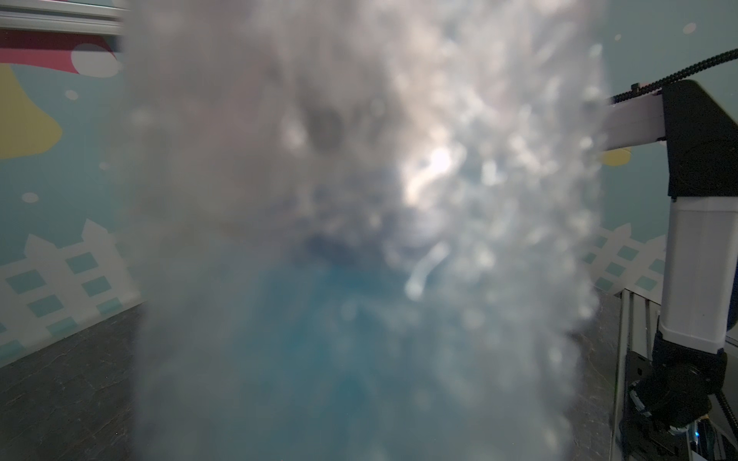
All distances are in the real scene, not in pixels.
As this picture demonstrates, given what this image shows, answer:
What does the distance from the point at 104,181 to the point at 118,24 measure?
0.218 meters

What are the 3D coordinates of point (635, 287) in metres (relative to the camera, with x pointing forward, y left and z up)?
(0.626, -0.642, -0.146)

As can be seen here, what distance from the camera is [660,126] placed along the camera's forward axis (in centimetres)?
30.6

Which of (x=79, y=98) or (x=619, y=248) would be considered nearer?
(x=79, y=98)

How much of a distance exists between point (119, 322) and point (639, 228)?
1066 millimetres

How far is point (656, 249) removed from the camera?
0.583 metres

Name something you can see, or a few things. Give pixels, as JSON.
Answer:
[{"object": "blurred bubble wrap", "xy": [439, 160]}]

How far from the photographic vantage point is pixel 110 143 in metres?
0.401

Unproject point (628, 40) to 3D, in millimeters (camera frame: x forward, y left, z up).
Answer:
(508, -508, 340)

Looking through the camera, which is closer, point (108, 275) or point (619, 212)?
point (108, 275)

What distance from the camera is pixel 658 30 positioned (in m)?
0.483

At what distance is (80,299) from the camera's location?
17.56 inches

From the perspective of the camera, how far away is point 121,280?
0.479 m

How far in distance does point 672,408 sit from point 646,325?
0.241m

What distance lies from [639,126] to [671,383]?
1.140 feet

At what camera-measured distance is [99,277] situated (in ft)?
1.486

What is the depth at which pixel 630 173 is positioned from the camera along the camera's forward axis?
563 mm

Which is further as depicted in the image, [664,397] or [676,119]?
[664,397]
